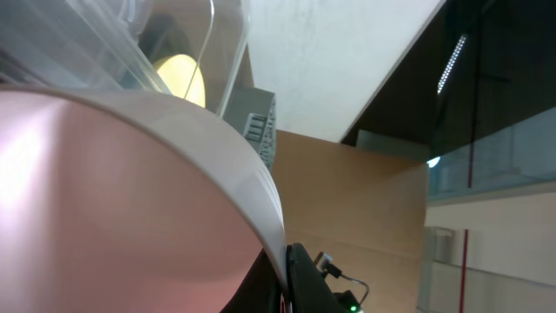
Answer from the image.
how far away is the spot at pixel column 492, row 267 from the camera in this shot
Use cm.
Around 239.1 cm
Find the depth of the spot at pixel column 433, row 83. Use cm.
Around 86.7 cm
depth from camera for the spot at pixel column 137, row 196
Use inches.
Around 5.6 in
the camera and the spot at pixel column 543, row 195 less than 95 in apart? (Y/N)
Y
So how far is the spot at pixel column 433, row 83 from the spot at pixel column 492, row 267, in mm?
Around 2346 mm
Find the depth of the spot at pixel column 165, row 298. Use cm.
Around 14.6 cm
